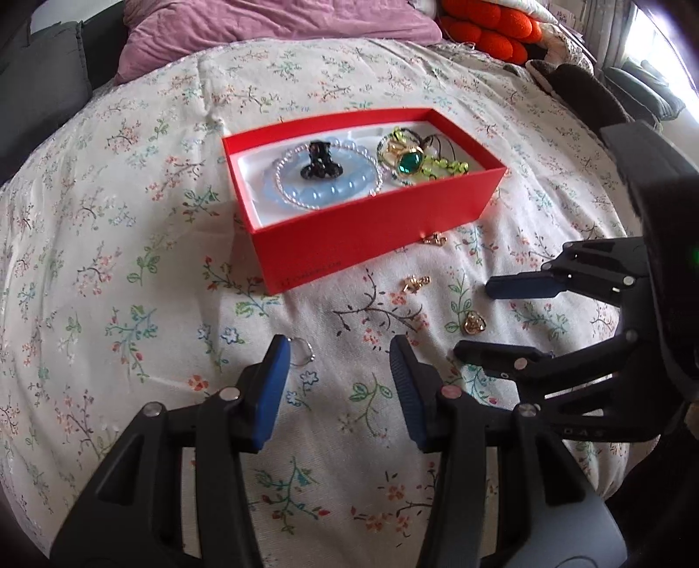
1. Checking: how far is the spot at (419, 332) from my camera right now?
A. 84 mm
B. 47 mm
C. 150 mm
C. 150 mm
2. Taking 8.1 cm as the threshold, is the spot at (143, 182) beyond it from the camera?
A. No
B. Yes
B. Yes
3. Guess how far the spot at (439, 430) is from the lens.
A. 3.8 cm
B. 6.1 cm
B. 6.1 cm
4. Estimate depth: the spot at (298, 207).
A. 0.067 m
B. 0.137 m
B. 0.137 m
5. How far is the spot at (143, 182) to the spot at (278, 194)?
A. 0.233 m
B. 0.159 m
B. 0.159 m
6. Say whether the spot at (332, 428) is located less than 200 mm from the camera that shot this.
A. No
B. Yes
B. Yes
